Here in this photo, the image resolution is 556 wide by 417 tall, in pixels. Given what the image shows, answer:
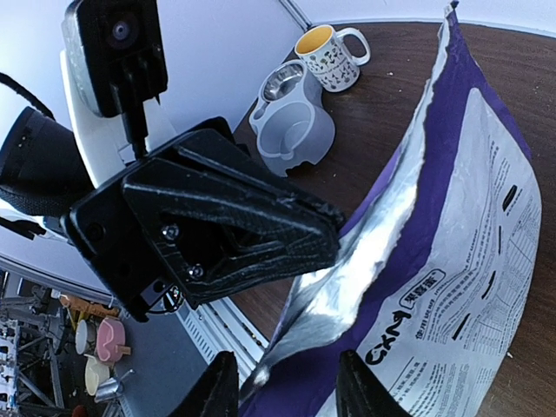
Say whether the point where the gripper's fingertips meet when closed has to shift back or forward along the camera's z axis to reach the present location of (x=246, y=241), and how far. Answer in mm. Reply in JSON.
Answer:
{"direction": "forward", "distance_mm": 25}

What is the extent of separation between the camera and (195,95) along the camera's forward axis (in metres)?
0.701

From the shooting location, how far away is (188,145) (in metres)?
0.117

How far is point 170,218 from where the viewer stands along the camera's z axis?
0.350 ft

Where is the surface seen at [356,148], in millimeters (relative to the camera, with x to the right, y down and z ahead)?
(127, -98, 488)

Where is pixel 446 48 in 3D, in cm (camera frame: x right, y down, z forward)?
(6.1, -5.8, 8.6)

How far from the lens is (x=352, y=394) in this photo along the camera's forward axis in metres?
0.066

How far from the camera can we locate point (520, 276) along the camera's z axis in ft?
0.569

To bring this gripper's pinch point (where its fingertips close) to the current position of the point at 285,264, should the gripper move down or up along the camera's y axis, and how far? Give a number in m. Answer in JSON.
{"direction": "up", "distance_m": 0.036}

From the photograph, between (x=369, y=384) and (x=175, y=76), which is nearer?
(x=369, y=384)

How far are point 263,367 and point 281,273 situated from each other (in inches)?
1.28

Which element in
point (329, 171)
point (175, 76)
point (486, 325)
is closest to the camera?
point (486, 325)

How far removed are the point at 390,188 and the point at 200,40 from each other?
747 millimetres

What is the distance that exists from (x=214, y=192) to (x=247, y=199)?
12 millimetres

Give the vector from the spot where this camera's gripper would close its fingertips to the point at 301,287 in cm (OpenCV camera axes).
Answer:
(0.5, -2.7, 0.6)

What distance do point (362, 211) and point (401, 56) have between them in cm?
56.0

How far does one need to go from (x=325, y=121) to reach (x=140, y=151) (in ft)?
1.463

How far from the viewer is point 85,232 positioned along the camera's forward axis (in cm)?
9.5

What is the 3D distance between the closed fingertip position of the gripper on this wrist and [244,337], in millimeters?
418

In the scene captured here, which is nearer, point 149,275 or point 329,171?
point 149,275

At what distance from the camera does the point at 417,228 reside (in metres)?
0.102

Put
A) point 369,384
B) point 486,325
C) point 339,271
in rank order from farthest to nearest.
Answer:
point 486,325
point 339,271
point 369,384

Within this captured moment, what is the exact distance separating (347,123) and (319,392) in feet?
1.618

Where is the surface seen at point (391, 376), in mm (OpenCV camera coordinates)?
(51, 80, 117)

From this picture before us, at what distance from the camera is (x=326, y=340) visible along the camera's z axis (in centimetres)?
8.2

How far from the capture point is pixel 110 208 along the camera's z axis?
0.335 ft

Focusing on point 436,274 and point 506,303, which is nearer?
point 436,274
